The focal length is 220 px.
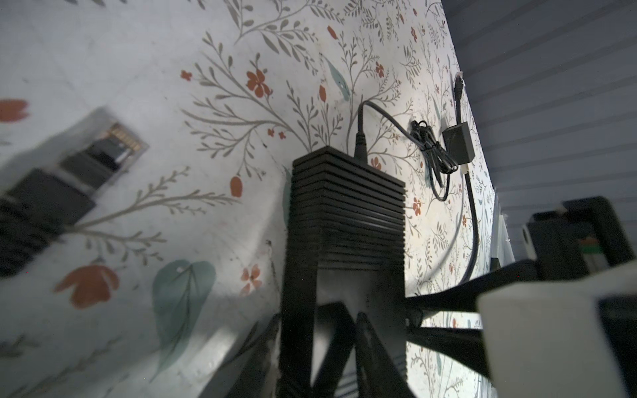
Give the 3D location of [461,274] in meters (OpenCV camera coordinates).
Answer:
(0.187, 0.093, 0.293)

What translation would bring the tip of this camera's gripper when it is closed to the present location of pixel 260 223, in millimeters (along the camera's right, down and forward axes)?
(-26, -40, 9)

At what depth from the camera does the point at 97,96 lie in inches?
2.74

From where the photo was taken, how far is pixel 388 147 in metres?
0.198

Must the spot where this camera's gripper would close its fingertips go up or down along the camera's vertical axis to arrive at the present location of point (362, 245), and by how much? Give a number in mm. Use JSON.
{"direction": "up", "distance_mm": 30}

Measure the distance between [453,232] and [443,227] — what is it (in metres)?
0.038

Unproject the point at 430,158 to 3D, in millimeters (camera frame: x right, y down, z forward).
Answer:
(128, -43, 256)

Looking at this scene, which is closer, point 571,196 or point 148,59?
point 148,59

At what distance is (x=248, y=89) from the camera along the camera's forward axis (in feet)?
0.352

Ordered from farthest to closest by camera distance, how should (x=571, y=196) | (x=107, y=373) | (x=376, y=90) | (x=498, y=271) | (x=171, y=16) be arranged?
(x=571, y=196)
(x=376, y=90)
(x=498, y=271)
(x=171, y=16)
(x=107, y=373)

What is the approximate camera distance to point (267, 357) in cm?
7.2

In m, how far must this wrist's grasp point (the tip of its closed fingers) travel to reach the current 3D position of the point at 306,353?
0.011

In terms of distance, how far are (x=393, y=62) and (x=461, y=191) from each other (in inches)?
8.66

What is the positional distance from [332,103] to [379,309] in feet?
0.391

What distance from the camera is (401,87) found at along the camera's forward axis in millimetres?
234

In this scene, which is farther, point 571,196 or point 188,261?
point 571,196

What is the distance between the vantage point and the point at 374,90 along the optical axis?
0.193 meters

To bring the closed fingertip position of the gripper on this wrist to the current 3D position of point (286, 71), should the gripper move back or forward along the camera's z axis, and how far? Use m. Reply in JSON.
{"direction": "forward", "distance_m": 0.031}

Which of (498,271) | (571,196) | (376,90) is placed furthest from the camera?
(571,196)

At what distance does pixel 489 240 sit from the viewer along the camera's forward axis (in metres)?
0.434

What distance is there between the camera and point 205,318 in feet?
0.272

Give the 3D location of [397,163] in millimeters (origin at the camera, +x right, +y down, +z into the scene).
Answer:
(72, -31, 206)

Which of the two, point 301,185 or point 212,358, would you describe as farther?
point 301,185

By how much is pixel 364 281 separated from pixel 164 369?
0.263 feet

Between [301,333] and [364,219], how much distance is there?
5.5 centimetres

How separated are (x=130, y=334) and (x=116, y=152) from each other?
0.170ft

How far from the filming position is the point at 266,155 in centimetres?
11.0
